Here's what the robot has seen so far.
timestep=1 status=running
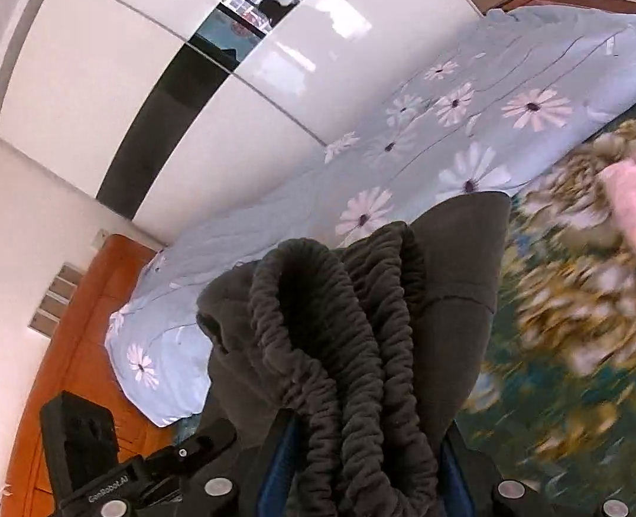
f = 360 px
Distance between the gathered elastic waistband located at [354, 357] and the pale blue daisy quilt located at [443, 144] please 76.9 centimeters.
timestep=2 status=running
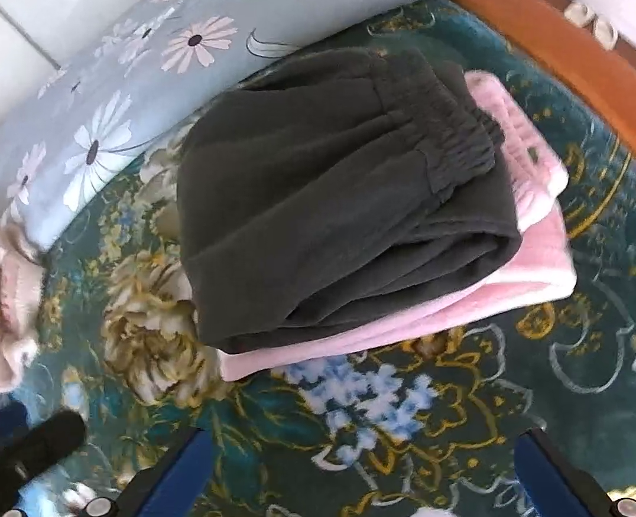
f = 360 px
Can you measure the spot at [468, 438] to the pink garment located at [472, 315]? 9.4 centimeters.
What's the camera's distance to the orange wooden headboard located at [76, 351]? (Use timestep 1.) 120.2 centimeters.
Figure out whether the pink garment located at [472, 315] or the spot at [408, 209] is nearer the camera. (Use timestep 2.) The spot at [408, 209].
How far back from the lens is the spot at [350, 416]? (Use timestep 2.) 26.5 centimeters.
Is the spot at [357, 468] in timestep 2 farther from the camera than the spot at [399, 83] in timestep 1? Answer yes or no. No.
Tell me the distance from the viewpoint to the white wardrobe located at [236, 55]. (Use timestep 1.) 144.1 centimeters.
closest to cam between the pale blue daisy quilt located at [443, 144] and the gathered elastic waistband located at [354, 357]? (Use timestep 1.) The gathered elastic waistband.
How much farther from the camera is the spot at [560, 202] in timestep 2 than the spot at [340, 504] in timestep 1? 19.1 centimeters.
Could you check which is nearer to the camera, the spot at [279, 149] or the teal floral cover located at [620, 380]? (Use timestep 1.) The teal floral cover located at [620, 380].
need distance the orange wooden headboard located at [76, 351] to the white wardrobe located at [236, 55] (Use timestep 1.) 141.0 centimeters.
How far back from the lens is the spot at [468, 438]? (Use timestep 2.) 22.8 centimeters.
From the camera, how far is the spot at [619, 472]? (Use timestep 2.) 17.0 centimeters.
